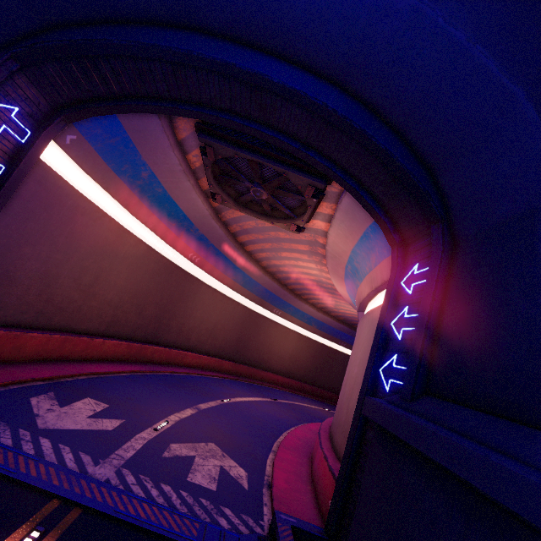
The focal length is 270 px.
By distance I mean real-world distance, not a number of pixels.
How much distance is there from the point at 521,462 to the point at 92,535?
7.23 metres

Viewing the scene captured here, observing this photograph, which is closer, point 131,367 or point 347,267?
point 347,267

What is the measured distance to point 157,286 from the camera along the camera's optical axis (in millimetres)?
20047

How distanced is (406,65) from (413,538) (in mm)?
9464

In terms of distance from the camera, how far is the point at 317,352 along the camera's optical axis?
4134 centimetres

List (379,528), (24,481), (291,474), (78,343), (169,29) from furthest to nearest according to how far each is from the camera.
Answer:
(78,343) > (291,474) > (169,29) > (24,481) > (379,528)

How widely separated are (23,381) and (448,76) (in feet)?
52.7

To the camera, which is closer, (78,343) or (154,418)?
(154,418)

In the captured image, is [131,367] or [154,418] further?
[131,367]

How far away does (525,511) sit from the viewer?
2922mm

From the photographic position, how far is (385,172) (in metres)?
8.42

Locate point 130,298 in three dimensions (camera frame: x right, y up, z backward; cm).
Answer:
(-927, -188, -1792)

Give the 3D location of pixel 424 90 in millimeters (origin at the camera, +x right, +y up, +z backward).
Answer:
(3660, 4282, -6418)

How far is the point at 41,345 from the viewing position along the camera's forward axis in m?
12.3

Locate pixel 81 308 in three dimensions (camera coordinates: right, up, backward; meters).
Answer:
(-10.17, -2.02, -14.55)

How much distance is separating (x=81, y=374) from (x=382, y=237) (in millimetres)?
15139

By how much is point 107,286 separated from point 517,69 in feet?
60.4

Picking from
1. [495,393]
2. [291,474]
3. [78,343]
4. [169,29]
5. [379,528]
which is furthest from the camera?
[78,343]

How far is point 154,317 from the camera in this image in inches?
811

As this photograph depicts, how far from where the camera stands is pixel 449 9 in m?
5.36

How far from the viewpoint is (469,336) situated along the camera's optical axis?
17.9 ft

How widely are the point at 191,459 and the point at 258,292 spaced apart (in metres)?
22.8

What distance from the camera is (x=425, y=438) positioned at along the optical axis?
4.62 metres
